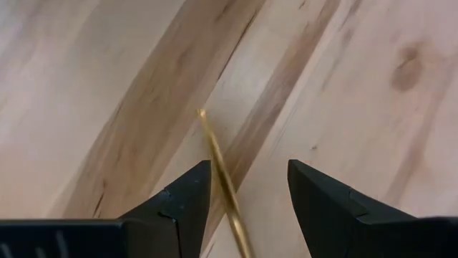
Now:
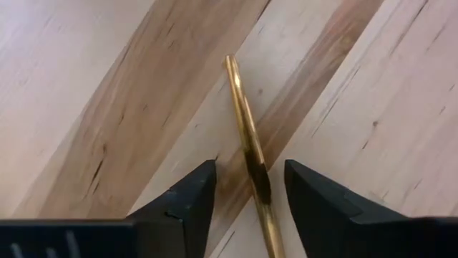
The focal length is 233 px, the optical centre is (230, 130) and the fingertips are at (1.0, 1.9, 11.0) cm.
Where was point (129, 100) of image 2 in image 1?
[124, 145]
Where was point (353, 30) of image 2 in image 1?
[290, 81]
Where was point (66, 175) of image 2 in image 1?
[73, 207]
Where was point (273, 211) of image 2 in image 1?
[243, 227]
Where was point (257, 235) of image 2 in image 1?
[233, 248]
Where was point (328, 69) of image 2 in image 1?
[274, 110]
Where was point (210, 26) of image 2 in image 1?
[183, 84]
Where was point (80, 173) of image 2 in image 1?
[85, 204]
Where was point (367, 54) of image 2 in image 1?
[301, 97]
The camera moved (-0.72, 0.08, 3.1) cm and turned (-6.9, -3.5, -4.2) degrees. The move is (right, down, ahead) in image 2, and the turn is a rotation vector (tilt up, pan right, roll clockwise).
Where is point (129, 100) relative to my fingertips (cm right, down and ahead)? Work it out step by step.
In image 1: (124, 145)
Lens distortion: small, but the point shifts too little to triangulate reliably
Depth ≈ 9.9 cm
Right of the camera = (x - centre x) × depth / focal length = (129 - 230) × 9.9 / 233 = -4.3 cm
Down from the camera = (y - centre y) × depth / focal length = (100 - 130) × 9.9 / 233 = -1.3 cm
From the fingertips = (right, down, depth) - fingertips = (-4.3, -1.3, 9.9) - (1.0, 1.9, 11.0) = (-5.3, -3.2, -1.1) cm
Would closing now pinch that exact spot? no
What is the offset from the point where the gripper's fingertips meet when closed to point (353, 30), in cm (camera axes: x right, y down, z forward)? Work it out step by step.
In image 1: (290, 81)
Lens distortion: small
Without the rotation = (290, 81) rotated by (6.9, 3.5, 4.2) degrees = (312, 55)
Parallax in x = 312 - 353 = -41 px
Pixels from centre = 312 - 230 = 82 px
Depth = (focal length × move right - pixels from centre × move ahead) / parallax = (233 × (-0.72) - 82 × 3.1) / (-41) = (-167.76 - 254.2) / (-41) = -421.96 / (-41) = 10.3 cm
Right of the camera = (x - centre x) × depth / focal length = (353 - 230) × 10.3 / 233 = 5.4 cm
Down from the camera = (y - centre y) × depth / focal length = (30 - 130) × 10.3 / 233 = -4.4 cm
From the fingertips = (right, down, depth) - fingertips = (5.4, -4.4, 10.3) - (1.0, 1.9, 11.0) = (4.4, -6.3, -0.7) cm
Would closing now pinch that exact spot? no
